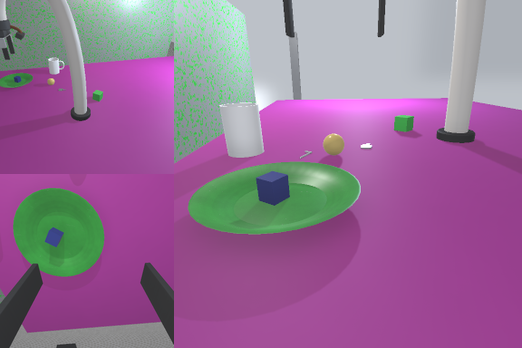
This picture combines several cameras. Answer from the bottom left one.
distance from the plate at x=65, y=219 to the block at x=54, y=237?
Roughly 4.8 centimetres.
Estimate the camera's range to the block at x=54, y=237.
Roughly 25.6 centimetres.
In this picture, how far from the camera is the plate at x=65, y=219?
Roughly 26.9 centimetres.
I need to know which is nearer the camera, the point at x=71, y=255 or the point at x=62, y=218.
The point at x=62, y=218.
For the point at x=124, y=198 and the point at x=47, y=321, which is farther from the camera?
The point at x=47, y=321.
